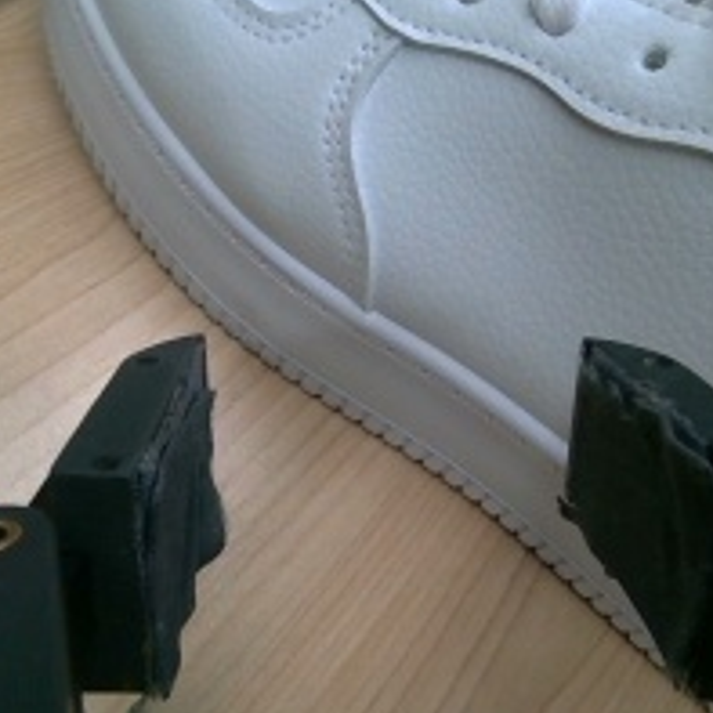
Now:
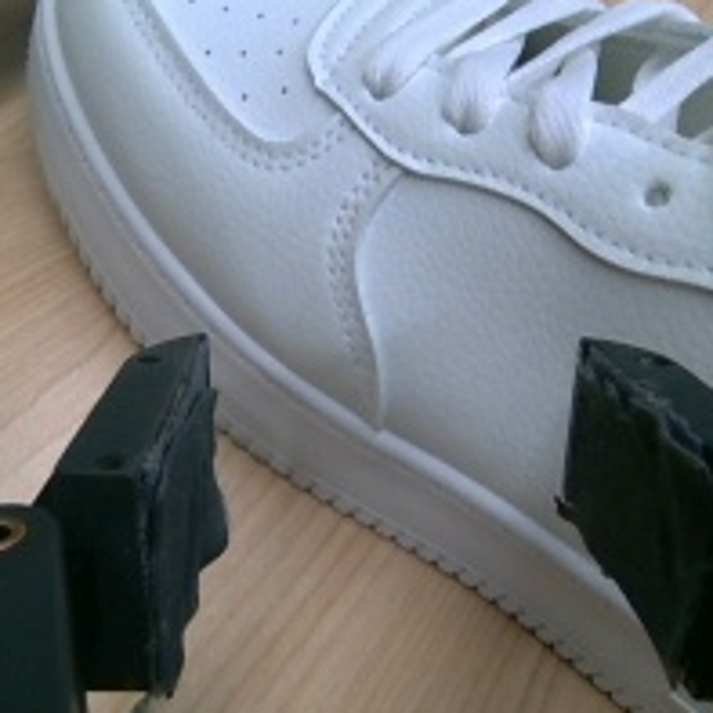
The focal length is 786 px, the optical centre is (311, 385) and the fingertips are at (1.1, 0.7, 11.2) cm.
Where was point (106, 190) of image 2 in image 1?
[110, 68]
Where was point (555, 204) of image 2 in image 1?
[552, 70]
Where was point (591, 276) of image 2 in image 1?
[585, 143]
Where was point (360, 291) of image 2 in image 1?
[354, 163]
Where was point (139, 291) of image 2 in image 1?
[138, 173]
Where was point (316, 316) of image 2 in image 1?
[310, 189]
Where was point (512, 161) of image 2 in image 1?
[511, 29]
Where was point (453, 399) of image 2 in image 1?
[442, 276]
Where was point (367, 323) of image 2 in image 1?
[360, 196]
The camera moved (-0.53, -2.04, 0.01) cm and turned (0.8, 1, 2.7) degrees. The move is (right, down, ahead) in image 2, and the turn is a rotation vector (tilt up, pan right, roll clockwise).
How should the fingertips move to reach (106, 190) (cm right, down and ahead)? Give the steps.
In image 1: (110, 68)
Lens distortion: small
Without the rotation = (110, 68) rotated by (-0.8, -1, -2.7) degrees = (82, 89)
Disparity in y = 89 - 190 = -101 px
Pixels from centre = 89 - 385 = -296 px
Depth = (focal length * move down - pixels from centre * move ahead) / disparity = (786 * (-2.04) - (-296) * 0.01) / (-101) = (-1603.44 - (-2.96)) / (-101) = -1600.48 / (-101) = 15.8 cm
Right of the camera = (x - centre x) * depth / focal length = (106 - 311) * 15.8 / 786 = -4.1 cm
Down from the camera = (y - centre y) * depth / focal length = (190 - 385) * 15.8 / 786 = -3.9 cm
From the fingertips = (right, down, depth) - fingertips = (-4.1, -3.9, 15.8) - (1.1, 0.7, 11.2) = (-5.2, -4.6, 4.6) cm
Between the fingers? no
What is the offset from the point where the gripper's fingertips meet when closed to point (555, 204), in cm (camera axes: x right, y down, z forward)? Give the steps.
In image 1: (552, 70)
Lens distortion: small
Without the rotation = (552, 70) rotated by (-0.8, -1, -2.7) degrees = (521, 74)
Disparity in y = 74 - 204 = -130 px
Pixels from centre = 74 - 385 = -311 px
Depth = (focal length * move down - pixels from centre * move ahead) / disparity = (786 * (-2.04) - (-311) * 0.01) / (-130) = (-1603.44 - (-3.11)) / (-130) = -1600.33 / (-130) = 12.3 cm
Right of the camera = (x - centre x) * depth / focal length = (555 - 311) * 12.3 / 786 = 3.8 cm
Down from the camera = (y - centre y) * depth / focal length = (204 - 385) * 12.3 / 786 = -2.8 cm
From the fingertips = (right, down, depth) - fingertips = (3.8, -2.8, 12.3) - (1.1, 0.7, 11.2) = (2.7, -3.5, 1.1) cm
Between the fingers? no
